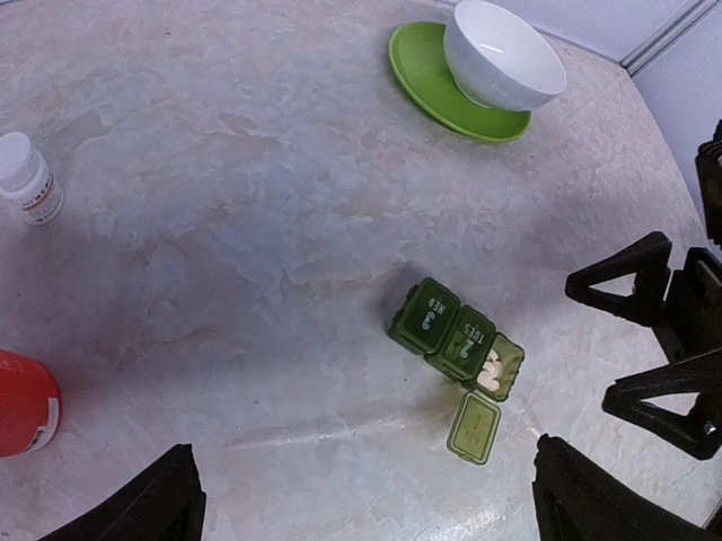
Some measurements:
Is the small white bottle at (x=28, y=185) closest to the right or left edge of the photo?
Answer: Left
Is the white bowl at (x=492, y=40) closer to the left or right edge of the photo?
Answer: Right
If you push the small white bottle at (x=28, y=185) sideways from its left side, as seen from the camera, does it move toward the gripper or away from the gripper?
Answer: Toward the gripper
